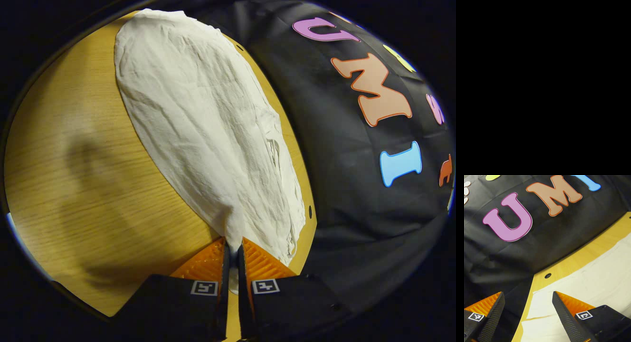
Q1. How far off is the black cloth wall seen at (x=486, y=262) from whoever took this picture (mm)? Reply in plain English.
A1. The depth of the black cloth wall seen at (x=486, y=262) is 594 millimetres.

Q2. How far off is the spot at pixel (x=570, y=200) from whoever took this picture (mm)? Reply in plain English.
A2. The depth of the spot at pixel (x=570, y=200) is 516 millimetres.

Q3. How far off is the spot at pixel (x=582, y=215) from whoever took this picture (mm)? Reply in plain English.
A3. The depth of the spot at pixel (x=582, y=215) is 571 millimetres.

